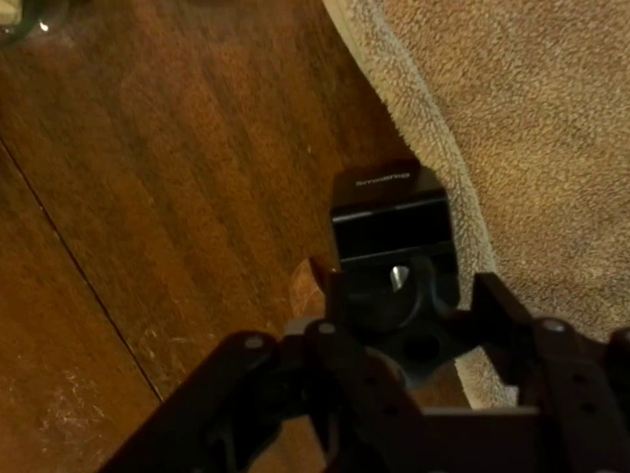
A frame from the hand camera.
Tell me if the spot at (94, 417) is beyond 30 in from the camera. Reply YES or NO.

NO

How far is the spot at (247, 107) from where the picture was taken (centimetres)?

Around 23.9 cm.

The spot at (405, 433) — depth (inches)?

The depth is 3.1 in.

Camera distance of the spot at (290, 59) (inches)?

The camera is 9.0 in from the spot at (290, 59).

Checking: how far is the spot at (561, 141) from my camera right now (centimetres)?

Maybe 22.8 cm.

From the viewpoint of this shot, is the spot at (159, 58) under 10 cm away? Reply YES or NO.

NO

